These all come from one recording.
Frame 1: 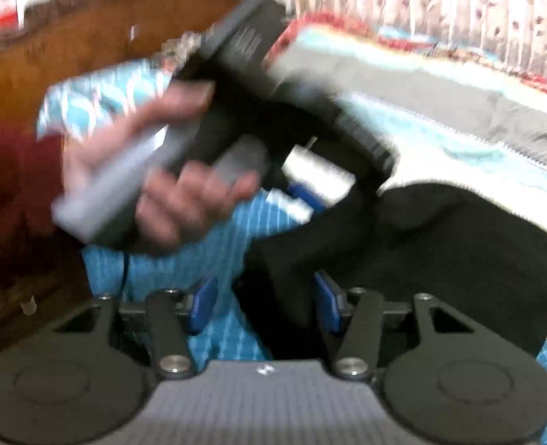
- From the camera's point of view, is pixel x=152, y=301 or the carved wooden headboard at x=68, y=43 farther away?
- the carved wooden headboard at x=68, y=43
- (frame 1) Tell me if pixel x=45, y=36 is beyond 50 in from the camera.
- no
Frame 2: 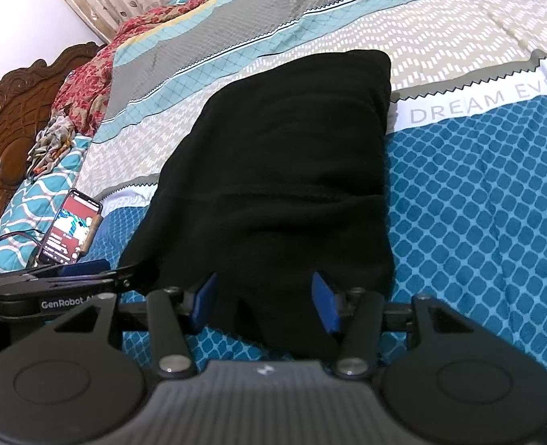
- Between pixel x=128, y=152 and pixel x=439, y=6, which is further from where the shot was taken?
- I think pixel x=128, y=152.
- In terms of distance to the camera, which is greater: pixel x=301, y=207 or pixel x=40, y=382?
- Pixel x=301, y=207.
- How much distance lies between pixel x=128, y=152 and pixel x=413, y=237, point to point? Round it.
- Best guess: 24 in.
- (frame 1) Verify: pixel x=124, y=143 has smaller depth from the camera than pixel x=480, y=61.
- yes
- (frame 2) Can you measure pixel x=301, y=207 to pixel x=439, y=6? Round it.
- About 16 in, straight-line.
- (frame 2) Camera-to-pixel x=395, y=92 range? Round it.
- It's roughly 10 in from the lens.
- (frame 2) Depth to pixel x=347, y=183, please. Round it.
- Approximately 7 in.
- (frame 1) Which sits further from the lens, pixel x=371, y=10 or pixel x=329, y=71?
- Looks like pixel x=371, y=10.
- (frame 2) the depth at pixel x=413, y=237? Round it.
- 7 in or so.
